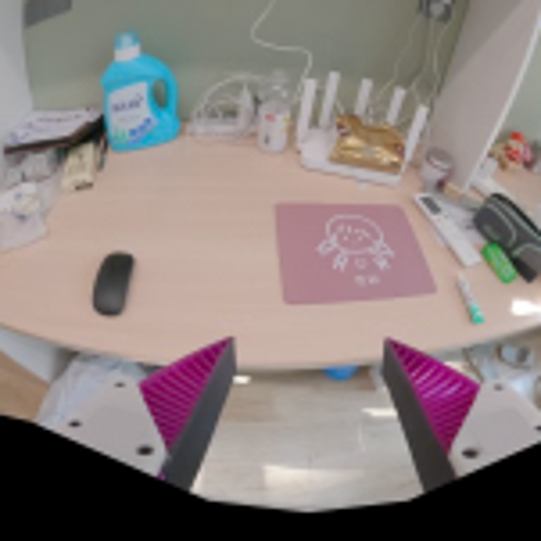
Query: Quick one: depth of the white router near <317, 155>?
(A) 175.5 centimetres
(B) 104.4 centimetres
(C) 37.0 centimetres
(D) 62.1 centimetres
Result: (D) 62.1 centimetres
Query: Determine the distance from the surface at <145, 417> to the pink mouse mat near <345, 252>.
(A) 106.2 centimetres
(B) 160.6 centimetres
(C) 70.2 centimetres
(D) 46.5 centimetres
Result: (D) 46.5 centimetres
Query: Figure out whether the blue detergent bottle near <141, 98> or the black mouse near <112, 281> is nearer the camera.
(A) the blue detergent bottle
(B) the black mouse
Result: (B) the black mouse
Query: Check whether the distance from the camera to the surface at <356, 195> exceeds 95 centimetres.
(A) No
(B) Yes
Result: (A) No
Query: What's the camera's distance to the pink mouse mat near <345, 252>?
(A) 76.4 centimetres
(B) 34.7 centimetres
(C) 51.5 centimetres
Result: (C) 51.5 centimetres
